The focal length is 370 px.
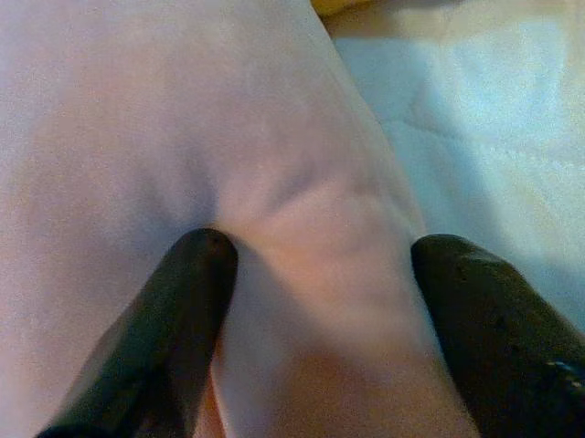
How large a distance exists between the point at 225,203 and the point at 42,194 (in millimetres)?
44

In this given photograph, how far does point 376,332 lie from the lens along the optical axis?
0.083 meters

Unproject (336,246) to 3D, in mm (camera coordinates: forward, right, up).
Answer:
(93, 11, -8)

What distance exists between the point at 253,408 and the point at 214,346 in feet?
0.053

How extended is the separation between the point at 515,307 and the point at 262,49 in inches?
3.38

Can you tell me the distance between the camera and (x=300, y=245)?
3.72 inches

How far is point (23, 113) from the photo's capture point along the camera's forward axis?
0.096m

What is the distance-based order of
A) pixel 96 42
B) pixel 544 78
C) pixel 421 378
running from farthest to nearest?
pixel 544 78
pixel 96 42
pixel 421 378

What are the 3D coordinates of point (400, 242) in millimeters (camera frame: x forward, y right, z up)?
(98, 29, -7)

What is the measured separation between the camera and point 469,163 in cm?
14.7

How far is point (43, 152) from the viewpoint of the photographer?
0.093 metres

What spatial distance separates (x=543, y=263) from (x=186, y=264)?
0.112 metres

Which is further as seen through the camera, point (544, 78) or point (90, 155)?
point (544, 78)

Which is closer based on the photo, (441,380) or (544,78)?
(441,380)

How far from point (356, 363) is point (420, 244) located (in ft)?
0.111

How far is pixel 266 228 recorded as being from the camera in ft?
0.318

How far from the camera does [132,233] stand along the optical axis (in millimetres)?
93

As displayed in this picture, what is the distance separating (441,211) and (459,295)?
0.076 m

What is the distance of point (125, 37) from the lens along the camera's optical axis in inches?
3.94

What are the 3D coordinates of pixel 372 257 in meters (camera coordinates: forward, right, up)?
(0.092, 0.020, -0.011)

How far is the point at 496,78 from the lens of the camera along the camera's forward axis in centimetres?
15.2

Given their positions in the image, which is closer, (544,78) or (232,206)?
(232,206)

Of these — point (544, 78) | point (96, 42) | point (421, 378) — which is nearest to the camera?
point (421, 378)
